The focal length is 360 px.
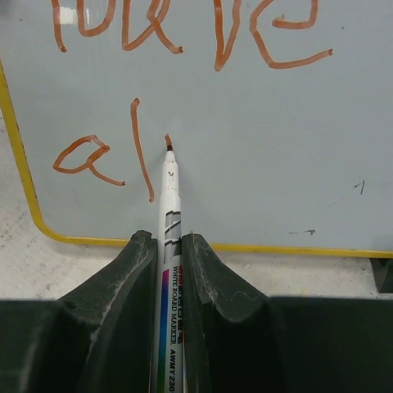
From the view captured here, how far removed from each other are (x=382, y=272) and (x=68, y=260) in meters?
0.208

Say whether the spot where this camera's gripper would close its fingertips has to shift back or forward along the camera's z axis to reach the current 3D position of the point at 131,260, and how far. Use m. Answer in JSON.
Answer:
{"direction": "back", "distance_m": 0.044}

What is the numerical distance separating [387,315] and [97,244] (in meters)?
0.213

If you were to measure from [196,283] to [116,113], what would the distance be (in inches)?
4.31

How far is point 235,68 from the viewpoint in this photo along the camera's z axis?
0.156 meters

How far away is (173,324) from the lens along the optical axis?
0.117 meters

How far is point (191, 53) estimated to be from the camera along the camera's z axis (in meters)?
0.152

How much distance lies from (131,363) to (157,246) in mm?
77

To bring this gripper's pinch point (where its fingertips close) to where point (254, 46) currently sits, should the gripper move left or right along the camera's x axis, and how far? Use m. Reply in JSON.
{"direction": "right", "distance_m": 0.036}

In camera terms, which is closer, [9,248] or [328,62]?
[328,62]

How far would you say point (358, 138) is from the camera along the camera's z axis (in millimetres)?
177

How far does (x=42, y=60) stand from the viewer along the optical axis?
15.3 cm

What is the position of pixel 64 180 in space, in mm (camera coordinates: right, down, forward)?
(-74, -9, 195)

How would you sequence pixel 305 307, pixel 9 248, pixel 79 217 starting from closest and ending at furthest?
pixel 305 307
pixel 79 217
pixel 9 248

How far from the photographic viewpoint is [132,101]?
0.544ft

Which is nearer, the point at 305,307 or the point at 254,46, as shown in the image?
the point at 305,307

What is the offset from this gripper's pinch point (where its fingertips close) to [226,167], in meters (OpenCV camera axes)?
(0.027, -0.033, 0.041)

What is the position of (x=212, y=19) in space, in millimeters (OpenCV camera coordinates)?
(7, -72, 144)

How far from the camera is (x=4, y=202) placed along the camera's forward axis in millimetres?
250

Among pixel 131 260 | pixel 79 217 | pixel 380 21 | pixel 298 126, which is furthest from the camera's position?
pixel 79 217

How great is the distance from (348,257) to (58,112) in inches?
8.30

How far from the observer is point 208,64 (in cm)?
15.5

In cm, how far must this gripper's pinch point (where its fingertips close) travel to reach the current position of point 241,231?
8.2

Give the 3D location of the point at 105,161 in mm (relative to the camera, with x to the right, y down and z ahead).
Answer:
(-48, -19, 187)

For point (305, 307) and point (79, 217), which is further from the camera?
point (79, 217)

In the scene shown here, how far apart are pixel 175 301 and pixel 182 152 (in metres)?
0.085

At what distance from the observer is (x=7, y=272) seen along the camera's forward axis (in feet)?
0.758
